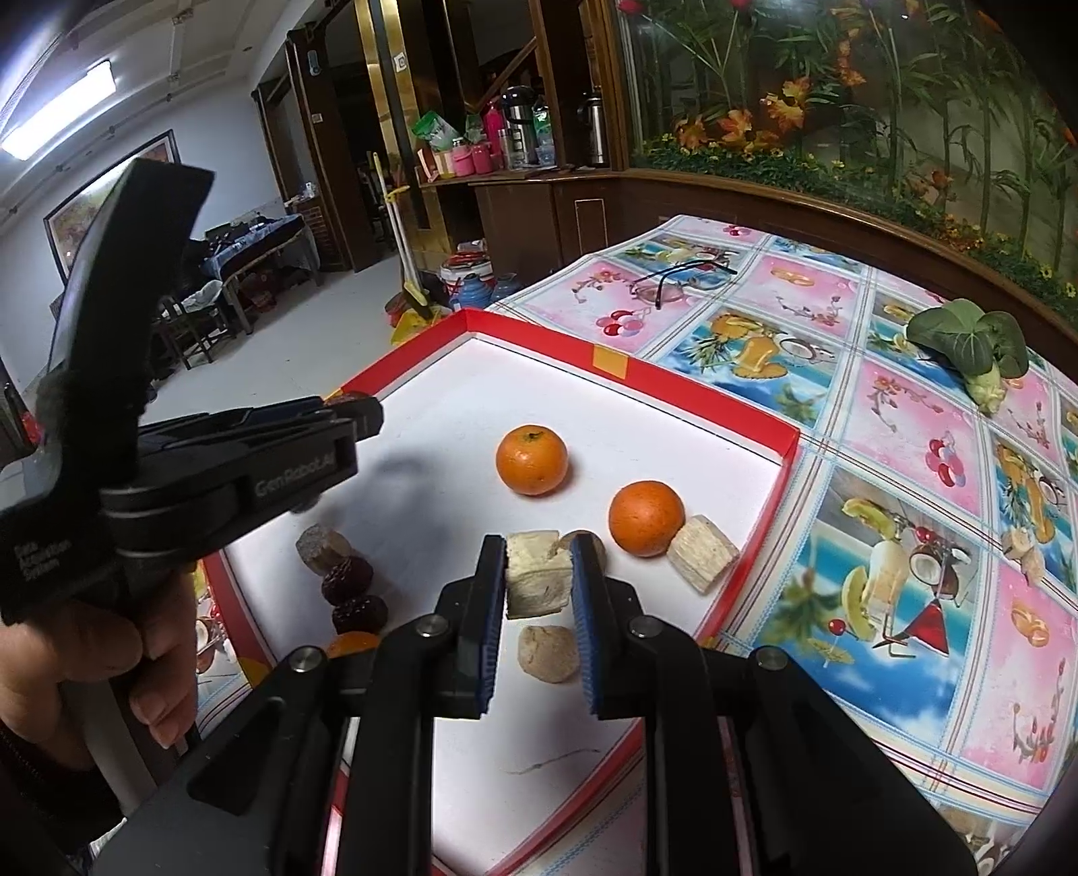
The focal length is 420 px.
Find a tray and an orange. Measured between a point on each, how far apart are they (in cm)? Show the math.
Tray: at (518, 773), depth: about 12.0 cm
Orange: at (533, 457), depth: about 19.4 cm
Offset across the image: about 11.8 cm
Depth offset = 19.4 - 12.0 = 7.4 cm
Distance = sqrt(offset across the image^2 + depth offset^2) = sqrt(11.8^2 + 7.4^2) = 13.9 cm
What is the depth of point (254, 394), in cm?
199.5
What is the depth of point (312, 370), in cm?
203.4
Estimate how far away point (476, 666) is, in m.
0.068
